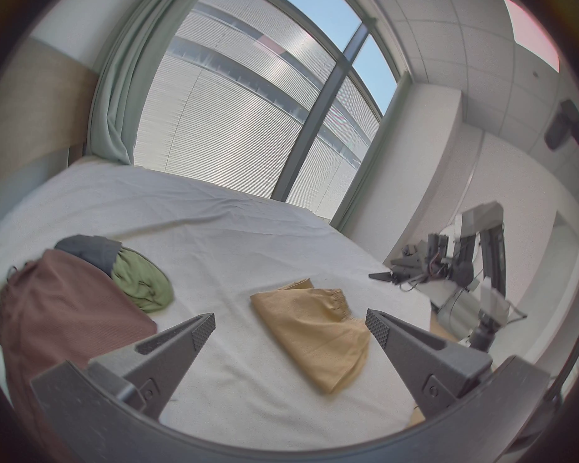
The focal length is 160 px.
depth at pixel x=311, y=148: 1497 millimetres
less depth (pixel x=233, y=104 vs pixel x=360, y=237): Pixel x=233, y=104
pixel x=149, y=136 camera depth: 716 millimetres
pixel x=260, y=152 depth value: 1293 millimetres
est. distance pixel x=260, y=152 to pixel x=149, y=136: 852 millimetres
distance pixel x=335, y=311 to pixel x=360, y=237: 1929 millimetres
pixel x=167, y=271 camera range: 298 millimetres
